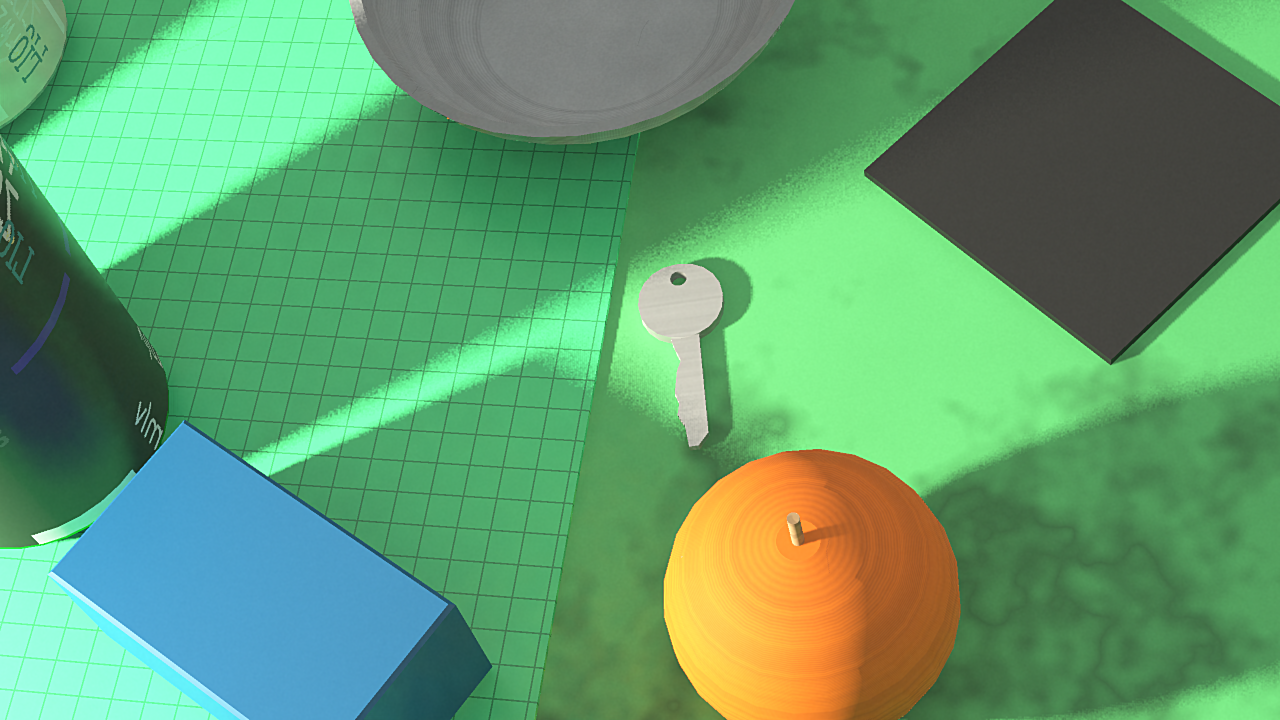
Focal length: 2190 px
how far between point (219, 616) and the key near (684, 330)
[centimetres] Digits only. 12.9
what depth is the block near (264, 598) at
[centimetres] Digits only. 45.8
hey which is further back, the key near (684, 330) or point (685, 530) key near (684, 330)
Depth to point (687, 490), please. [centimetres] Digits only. 49.8
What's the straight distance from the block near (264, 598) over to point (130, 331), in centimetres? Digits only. 8.4
